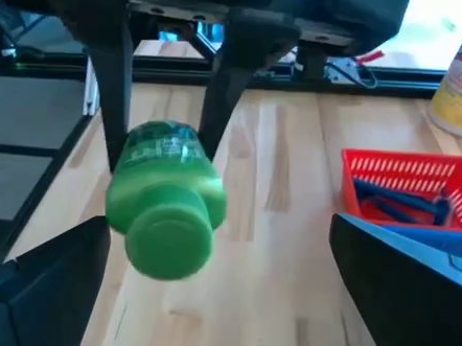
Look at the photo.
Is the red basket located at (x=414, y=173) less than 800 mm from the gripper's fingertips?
Yep
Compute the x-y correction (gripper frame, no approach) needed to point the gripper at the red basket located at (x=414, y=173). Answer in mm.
Right 256 mm; down 85 mm
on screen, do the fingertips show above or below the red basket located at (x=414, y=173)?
Below
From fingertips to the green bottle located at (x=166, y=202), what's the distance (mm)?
30 mm
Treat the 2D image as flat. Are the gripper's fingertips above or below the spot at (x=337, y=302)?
Above
